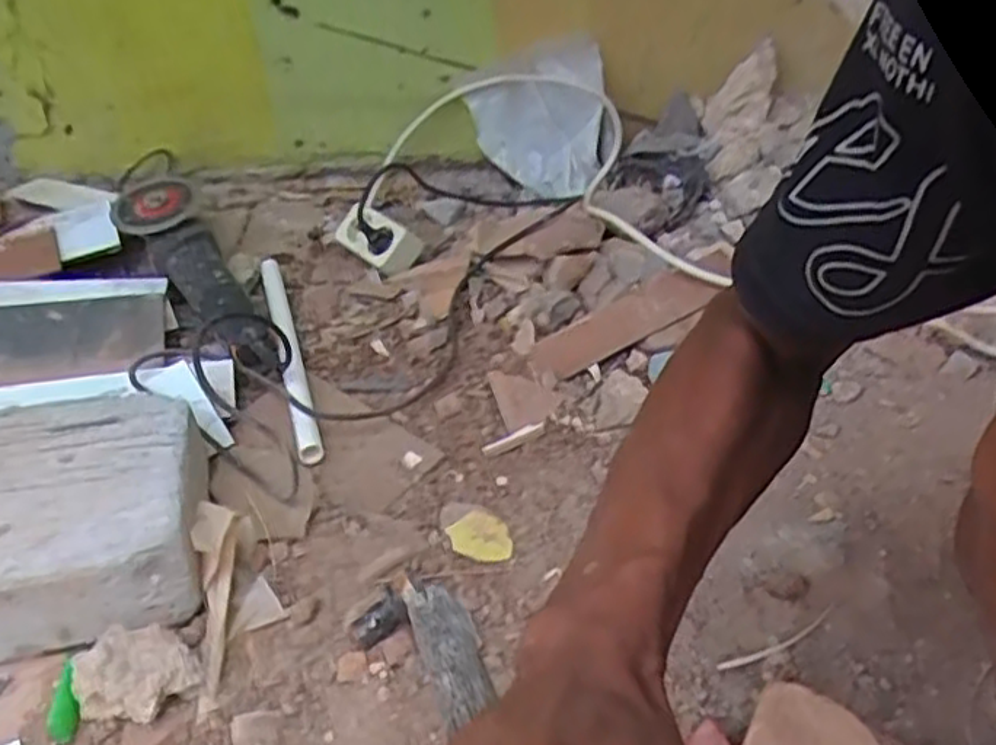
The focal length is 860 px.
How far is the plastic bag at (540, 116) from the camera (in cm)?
106.1
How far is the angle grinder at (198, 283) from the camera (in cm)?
92.6
